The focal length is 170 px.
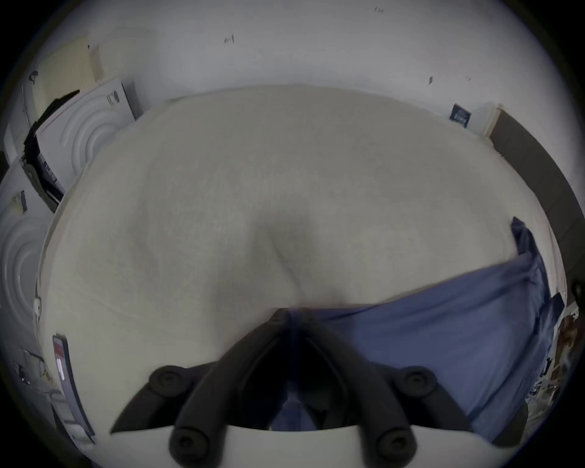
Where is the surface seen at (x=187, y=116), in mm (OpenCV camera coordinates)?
(-280, -315, 335)

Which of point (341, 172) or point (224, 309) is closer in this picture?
point (224, 309)

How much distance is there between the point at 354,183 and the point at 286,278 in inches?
5.08

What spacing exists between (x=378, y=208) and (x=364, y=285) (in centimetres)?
8.4

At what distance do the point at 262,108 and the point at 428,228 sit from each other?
0.390 metres

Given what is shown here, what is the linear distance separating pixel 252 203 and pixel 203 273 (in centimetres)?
7.9

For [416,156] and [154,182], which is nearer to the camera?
[154,182]

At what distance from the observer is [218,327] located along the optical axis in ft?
0.352

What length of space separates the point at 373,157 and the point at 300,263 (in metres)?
0.189

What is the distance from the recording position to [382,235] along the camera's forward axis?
0.148 m

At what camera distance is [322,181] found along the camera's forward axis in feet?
0.598

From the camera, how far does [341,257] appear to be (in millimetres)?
137

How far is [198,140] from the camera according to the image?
0.801ft

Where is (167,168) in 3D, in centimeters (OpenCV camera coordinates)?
(-18.8, -10.0, 20.5)

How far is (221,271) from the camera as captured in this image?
0.424ft

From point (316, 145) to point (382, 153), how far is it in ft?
0.340

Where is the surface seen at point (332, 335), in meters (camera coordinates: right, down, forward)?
(0.020, 0.049, 0.074)

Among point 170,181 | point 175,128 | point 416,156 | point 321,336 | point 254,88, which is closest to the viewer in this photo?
point 321,336

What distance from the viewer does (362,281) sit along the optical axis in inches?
4.98

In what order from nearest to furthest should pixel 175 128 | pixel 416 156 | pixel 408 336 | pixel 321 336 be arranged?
pixel 321 336 → pixel 408 336 → pixel 416 156 → pixel 175 128

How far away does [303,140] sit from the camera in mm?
230

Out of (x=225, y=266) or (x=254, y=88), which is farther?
(x=254, y=88)

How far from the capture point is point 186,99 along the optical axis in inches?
19.23
